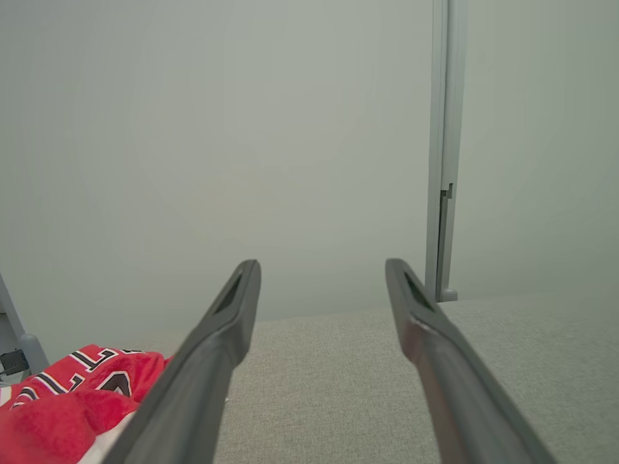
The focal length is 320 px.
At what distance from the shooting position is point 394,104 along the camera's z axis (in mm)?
626

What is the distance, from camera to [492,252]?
0.741 m

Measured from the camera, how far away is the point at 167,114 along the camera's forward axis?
0.609 metres

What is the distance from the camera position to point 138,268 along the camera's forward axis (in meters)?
0.705

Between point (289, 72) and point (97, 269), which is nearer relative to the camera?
point (289, 72)

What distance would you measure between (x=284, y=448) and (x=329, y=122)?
545 millimetres

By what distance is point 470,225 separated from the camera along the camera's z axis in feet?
2.360

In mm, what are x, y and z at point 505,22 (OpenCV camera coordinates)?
(386, -415, 581)

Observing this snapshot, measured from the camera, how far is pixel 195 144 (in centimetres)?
63.0

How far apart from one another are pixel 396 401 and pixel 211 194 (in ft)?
1.708

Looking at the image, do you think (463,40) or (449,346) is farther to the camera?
(463,40)

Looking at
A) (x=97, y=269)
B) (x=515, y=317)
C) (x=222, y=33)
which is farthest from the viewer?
(x=97, y=269)

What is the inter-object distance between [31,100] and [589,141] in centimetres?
114.3

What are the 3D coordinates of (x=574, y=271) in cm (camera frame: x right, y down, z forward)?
(66.8, 10.1, 75.8)

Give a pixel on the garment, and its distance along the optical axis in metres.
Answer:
(53, 405), 0.211 metres

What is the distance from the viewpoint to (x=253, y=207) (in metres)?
0.676

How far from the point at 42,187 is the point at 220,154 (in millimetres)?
358

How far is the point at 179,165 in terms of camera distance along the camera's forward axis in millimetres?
641
